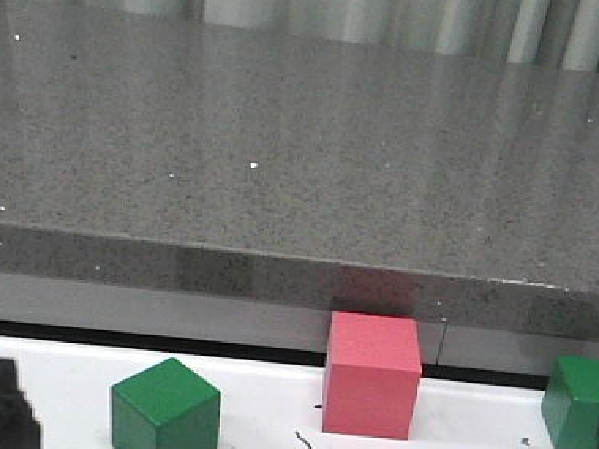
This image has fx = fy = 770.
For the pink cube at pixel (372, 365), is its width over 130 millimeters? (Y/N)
N

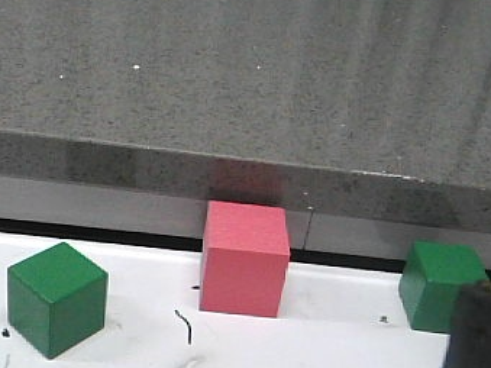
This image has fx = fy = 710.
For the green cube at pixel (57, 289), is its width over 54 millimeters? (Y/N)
Y

